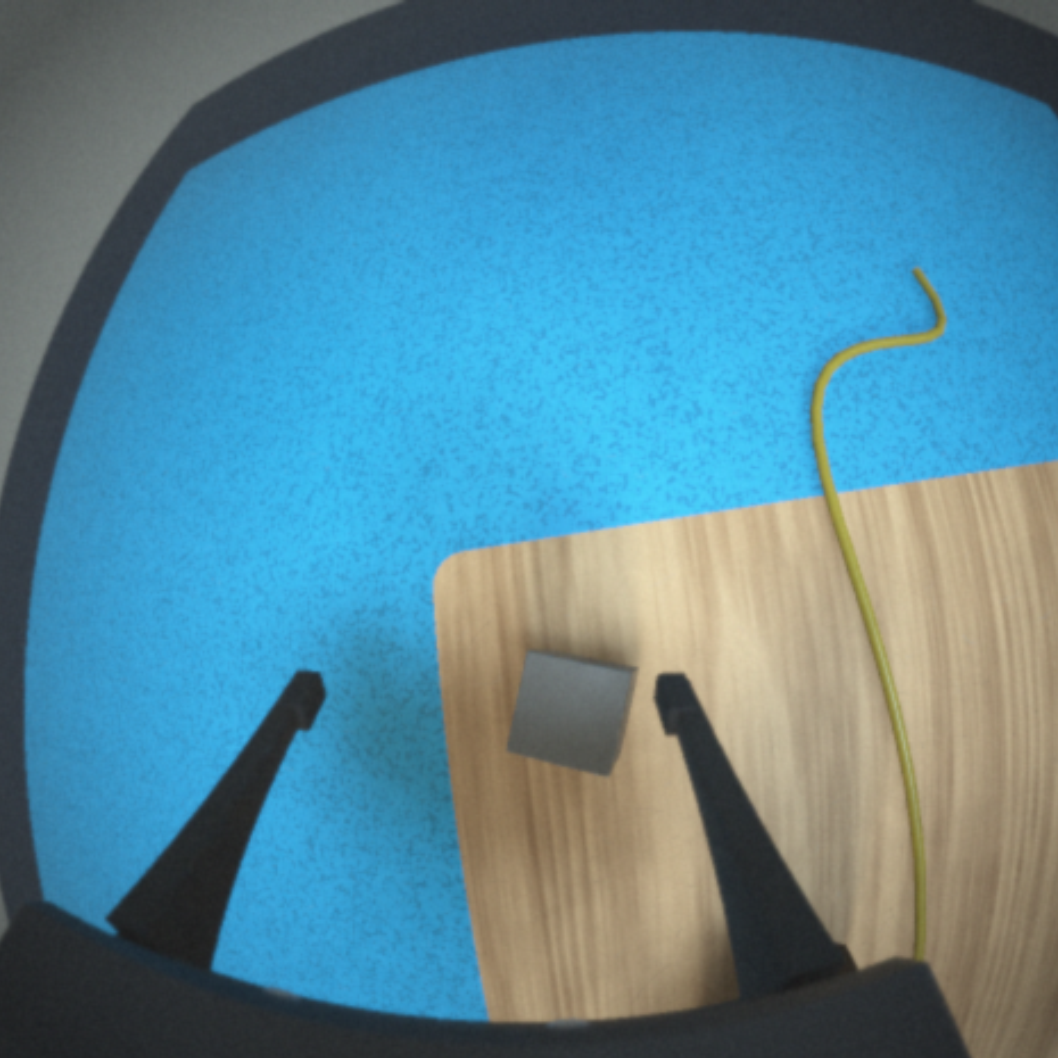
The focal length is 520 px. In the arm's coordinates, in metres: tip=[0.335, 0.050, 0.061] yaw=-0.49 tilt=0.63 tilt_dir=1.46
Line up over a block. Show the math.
Block: pixel (572, 711)
Where the gripper would land if it went straight down: (545, 676)
Error right in the picture ≈ 0.018 m
Error up in the picture ≈ -0.010 m
Picture right, in the arm's axes = (cos(yaw), sin(yaw)) = (cos(-0.49), sin(-0.49)) = (0.882, -0.471)
Picture up, in the arm's axes = (-sin(yaw), cos(yaw)) = (0.471, 0.882)
Move = error right · picture right + error up · picture up = 0.018 · (0.882, -0.471) + (-0.010) · (0.471, 0.882) = (0.011, -0.017) m
Target = tip + move = (0.335, 0.050) + (0.011, -0.017) = (0.346, 0.033) m
Distance to move = √(0.011² + (-0.017)²) = 0.02025 m
Lined up before moving (within 0.02 m)? 0.02025 ≥ 0.02, so no
